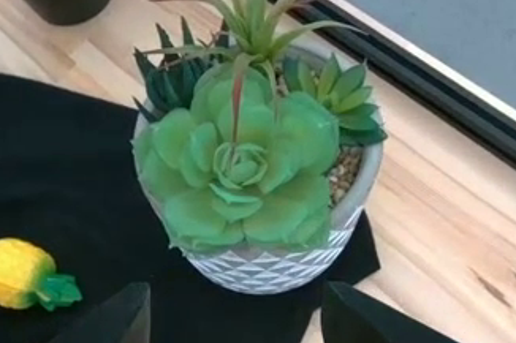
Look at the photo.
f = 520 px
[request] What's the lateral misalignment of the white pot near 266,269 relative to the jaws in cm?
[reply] 3.0 cm right
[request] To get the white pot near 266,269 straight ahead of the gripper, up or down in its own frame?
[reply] Down
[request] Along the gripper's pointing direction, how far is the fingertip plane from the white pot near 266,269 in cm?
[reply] About 17.1 cm
